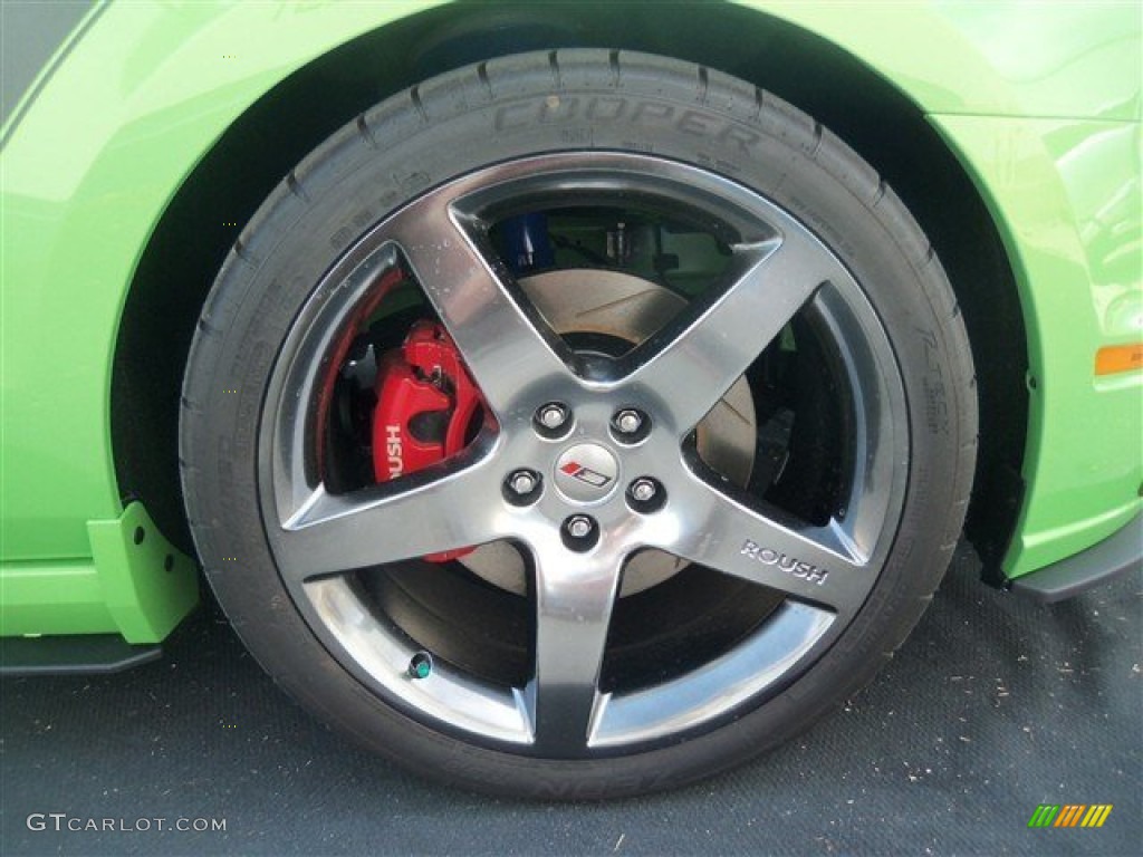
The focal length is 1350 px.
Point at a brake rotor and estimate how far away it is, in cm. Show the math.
Pixel: (630, 327)
Endpoints: (621, 594), (630, 275)
Apparent size = √((630 - 621)² + (594 - 275)²) = 319 px
Real size ≈ 31.8 cm
Distance = focal length × real size / apparent size = 1350 × 31.8 / 319 = 134.6 cm
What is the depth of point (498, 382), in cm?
116.1
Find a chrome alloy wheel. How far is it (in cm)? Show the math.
Pixel: (596, 450)
Endpoints: (267, 523), (902, 400)
Apparent size = √((902 - 267)² + (523 - 400)²) = 647 px
Real size ≈ 56.6 cm
Distance = focal length × real size / apparent size = 1350 × 56.6 / 647 = 118.1 cm
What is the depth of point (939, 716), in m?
1.385
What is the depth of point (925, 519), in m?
1.206
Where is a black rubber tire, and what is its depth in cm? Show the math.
Pixel: (512, 131)
Endpoints: (181, 427), (958, 314)
Apparent size = √((958 - 181)² + (427 - 314)²) = 785 px
Real size ≈ 66.2 cm
Distance = focal length × real size / apparent size = 1350 × 66.2 / 785 = 113.8 cm
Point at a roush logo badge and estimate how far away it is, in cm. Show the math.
Pixel: (784, 562)
Endpoints: (742, 545), (825, 577)
Apparent size = √((825 - 742)² + (577 - 545)²) = 89 px
Real size ≈ 8.0 cm
Distance = focal length × real size / apparent size = 1350 × 8.0 / 89 = 121.3 cm
